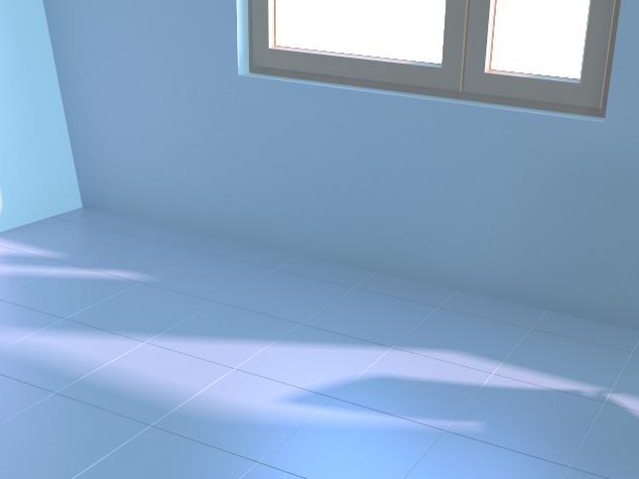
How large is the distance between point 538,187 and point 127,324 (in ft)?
4.92

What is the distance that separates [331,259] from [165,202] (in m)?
0.86

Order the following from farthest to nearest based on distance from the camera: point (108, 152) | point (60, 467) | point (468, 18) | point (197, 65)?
point (108, 152) > point (197, 65) > point (468, 18) > point (60, 467)

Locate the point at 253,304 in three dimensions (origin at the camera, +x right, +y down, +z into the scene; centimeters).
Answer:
(-24, 24, 320)

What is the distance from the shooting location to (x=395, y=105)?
10.7ft

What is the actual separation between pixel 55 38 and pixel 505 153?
84.2 inches

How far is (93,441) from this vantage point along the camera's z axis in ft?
7.69

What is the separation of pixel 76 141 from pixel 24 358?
1608 mm

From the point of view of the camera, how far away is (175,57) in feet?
12.2

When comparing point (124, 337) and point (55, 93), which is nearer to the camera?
point (124, 337)

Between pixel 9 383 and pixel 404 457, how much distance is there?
1197mm

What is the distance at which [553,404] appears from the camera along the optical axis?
2.54m

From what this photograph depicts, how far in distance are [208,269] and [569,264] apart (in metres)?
1.40

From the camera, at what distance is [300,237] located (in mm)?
3665

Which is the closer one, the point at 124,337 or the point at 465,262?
the point at 124,337

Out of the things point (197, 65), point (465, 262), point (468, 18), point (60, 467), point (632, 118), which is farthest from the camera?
point (197, 65)

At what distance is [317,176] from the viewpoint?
3536 mm

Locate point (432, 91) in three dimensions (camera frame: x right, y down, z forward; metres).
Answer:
(0.42, -0.55, 3.26)

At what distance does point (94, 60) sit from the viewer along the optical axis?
156 inches

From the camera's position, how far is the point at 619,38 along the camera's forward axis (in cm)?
280

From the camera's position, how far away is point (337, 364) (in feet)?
9.08

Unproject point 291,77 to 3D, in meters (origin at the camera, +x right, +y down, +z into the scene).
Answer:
(-0.11, -0.64, 3.56)

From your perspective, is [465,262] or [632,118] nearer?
[632,118]
